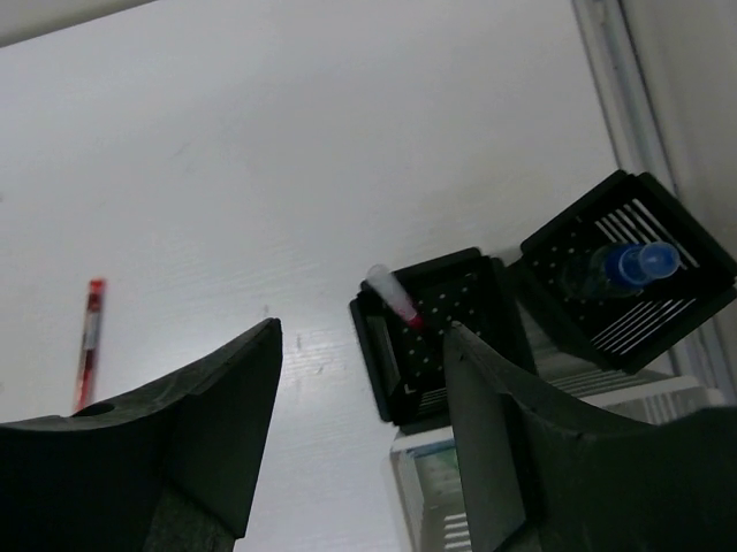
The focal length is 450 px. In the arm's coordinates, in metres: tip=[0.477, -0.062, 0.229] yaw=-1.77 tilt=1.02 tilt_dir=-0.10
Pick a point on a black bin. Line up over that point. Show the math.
Black bin: at (617, 334)
Going straight down, the gripper lands at: (415, 333)
Error right in the picture ≈ 0.130 m
Error up in the picture ≈ 0.000 m
Picture right, in the arm's axes = (cos(yaw), sin(yaw)) = (cos(-1.77), sin(-1.77)) = (-0.198, -0.980)
Picture up, in the arm's axes = (-sin(yaw), cos(yaw)) = (0.980, -0.198)
Move = error right · picture right + error up · picture up = 0.130 · (-0.198, -0.980) + 0.000 · (0.980, -0.198) = (-0.026, -0.127) m
Target = tip + move = (0.477, -0.062) + (-0.026, -0.127) = (0.451, -0.189) m
Length of the move = √((-0.026)² + (-0.127)²) = 0.130 m
Lined up already (within 0.02 m)? 0.130 ≥ 0.02, so no
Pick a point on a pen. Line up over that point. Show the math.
Pen: at (93, 313)
Going straight down, the gripper lands at: (415, 333)
Error right in the picture ≈ -0.274 m
Error up in the picture ≈ 0.015 m
Picture right, in the arm's axes = (cos(yaw), sin(yaw)) = (cos(-1.77), sin(-1.77)) = (-0.198, -0.980)
Picture up, in the arm's axes = (-sin(yaw), cos(yaw)) = (0.980, -0.198)
Move = error right · picture right + error up · picture up = -0.274 · (-0.198, -0.980) + 0.015 · (0.980, -0.198) = (0.069, 0.266) m
Target = tip + move = (0.477, -0.062) + (0.069, 0.266) = (0.546, 0.204) m
Length of the move = √(0.069² + 0.266²) = 0.275 m
Lined up already (within 0.02 m)? 0.275 ≥ 0.02, so no
